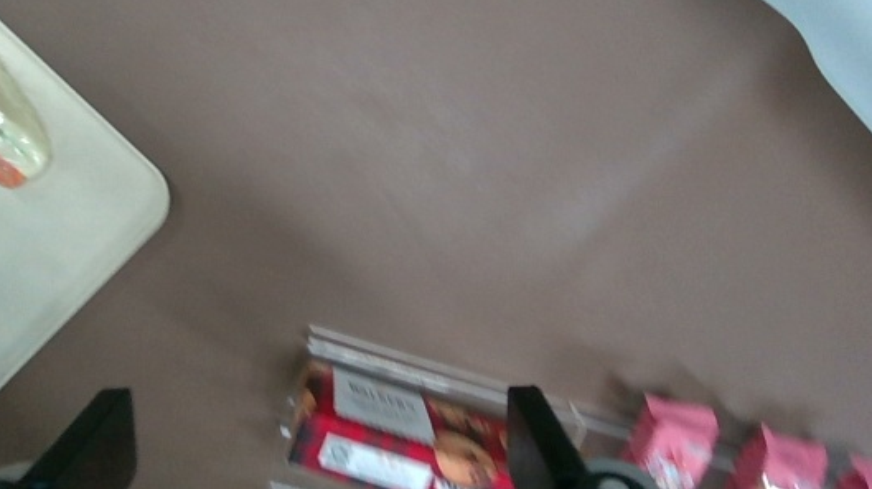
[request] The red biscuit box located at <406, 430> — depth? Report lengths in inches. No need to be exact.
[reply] approximately 17 inches
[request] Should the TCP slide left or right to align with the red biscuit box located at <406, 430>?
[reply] right
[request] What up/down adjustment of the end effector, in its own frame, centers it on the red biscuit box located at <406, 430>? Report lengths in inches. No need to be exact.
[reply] 6 inches down
